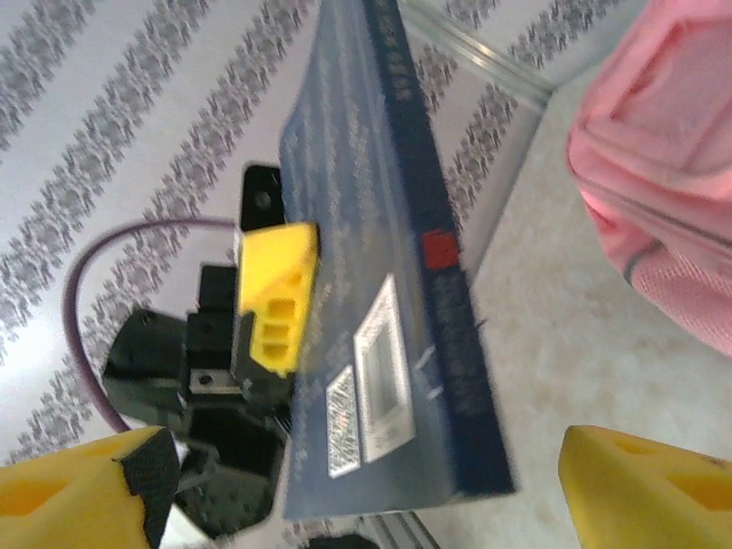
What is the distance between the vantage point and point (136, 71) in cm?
67.6

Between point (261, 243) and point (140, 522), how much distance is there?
0.11m

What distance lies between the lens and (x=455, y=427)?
0.227ft

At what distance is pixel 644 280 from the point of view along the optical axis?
284 millimetres

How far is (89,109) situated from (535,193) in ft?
2.22

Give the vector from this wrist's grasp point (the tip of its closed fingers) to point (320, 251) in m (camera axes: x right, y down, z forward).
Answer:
(-0.016, -0.045, 0.061)

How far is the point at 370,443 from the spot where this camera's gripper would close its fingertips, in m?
0.009

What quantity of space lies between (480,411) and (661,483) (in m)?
0.03

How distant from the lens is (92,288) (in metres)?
0.65

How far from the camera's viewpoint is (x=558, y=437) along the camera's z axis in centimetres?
40.6

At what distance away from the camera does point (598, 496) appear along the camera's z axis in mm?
80

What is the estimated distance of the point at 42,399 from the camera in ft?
2.07

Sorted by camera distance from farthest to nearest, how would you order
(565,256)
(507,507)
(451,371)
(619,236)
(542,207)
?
1. (542,207)
2. (565,256)
3. (507,507)
4. (619,236)
5. (451,371)

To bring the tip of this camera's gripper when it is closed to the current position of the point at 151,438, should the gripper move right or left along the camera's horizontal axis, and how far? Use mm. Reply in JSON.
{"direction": "left", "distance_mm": 42}

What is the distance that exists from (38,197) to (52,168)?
0.149 ft

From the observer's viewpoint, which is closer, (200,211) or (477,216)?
(200,211)

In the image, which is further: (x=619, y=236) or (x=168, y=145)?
(x=168, y=145)

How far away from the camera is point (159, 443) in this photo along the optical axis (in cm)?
8.8

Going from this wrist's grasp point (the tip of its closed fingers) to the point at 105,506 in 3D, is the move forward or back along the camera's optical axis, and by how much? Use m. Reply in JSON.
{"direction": "back", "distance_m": 0.022}

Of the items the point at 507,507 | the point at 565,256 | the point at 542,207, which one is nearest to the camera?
the point at 507,507

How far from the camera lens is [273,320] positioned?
166mm

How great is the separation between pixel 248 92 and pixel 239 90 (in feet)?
0.05

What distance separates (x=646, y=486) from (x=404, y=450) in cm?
3.9

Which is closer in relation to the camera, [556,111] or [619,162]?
[619,162]

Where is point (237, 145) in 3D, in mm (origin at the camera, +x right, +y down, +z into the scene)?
(-204, -211, 710)

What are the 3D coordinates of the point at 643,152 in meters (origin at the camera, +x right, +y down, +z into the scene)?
(0.168, -0.077, 0.269)

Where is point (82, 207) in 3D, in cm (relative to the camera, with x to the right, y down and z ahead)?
(-41.4, -10.5, 65.1)
